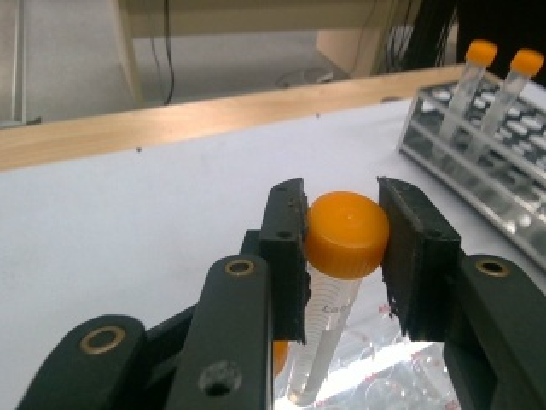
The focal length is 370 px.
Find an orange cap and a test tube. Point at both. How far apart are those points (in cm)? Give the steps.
Orange cap: pixel (347, 236), depth ~ 9.1 cm
Test tube: pixel (483, 50), depth ~ 29.4 cm
Difference in the image plane ~ 18.7 cm
Depth difference = 29.4 - 9.1 = 20.3 cm
Distance = sqrt(difference in the image plane**2 + depth difference**2) = sqrt(18.7**2 + 20.3**2) = 27.6 cm
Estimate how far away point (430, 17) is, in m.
1.394
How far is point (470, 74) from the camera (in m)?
0.308
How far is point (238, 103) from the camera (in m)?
0.475
